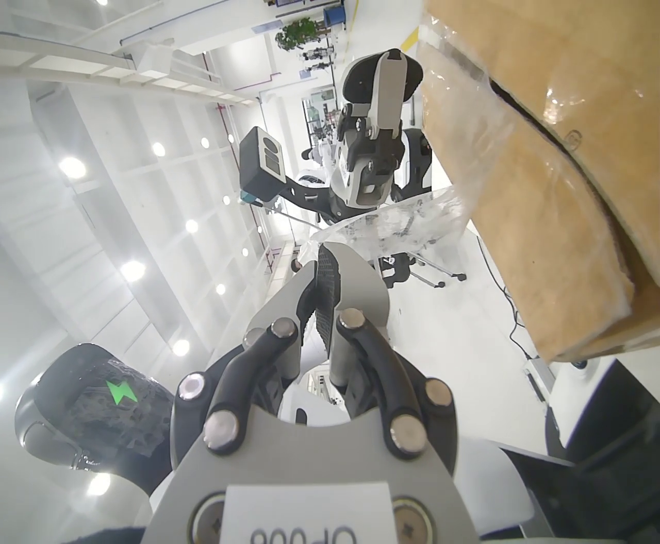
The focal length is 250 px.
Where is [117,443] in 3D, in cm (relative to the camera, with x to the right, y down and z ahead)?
(-31.0, 27.5, 35.1)

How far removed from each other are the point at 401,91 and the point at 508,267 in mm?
150

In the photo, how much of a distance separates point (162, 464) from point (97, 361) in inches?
8.10

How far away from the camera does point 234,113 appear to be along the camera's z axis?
7.133 meters

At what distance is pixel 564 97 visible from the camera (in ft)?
0.323

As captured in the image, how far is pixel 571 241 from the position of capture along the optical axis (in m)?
0.115

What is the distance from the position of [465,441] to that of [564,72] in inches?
24.47

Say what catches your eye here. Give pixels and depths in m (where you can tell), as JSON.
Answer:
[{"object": "box", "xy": [541, 154], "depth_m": 0.122}, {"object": "tape strip", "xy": [397, 221]}]

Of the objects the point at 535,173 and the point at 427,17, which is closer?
the point at 535,173

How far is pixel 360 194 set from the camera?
0.747ft

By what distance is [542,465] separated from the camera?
0.550 meters

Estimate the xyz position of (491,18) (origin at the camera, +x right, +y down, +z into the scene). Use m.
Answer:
(0.101, -0.145, 0.130)

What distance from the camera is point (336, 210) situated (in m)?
0.270

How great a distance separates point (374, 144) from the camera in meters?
0.194

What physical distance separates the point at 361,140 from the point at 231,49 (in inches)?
322.54

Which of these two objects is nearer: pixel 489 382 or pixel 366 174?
pixel 366 174

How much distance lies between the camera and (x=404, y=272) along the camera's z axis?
206.5cm

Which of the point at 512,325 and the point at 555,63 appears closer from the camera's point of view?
the point at 555,63
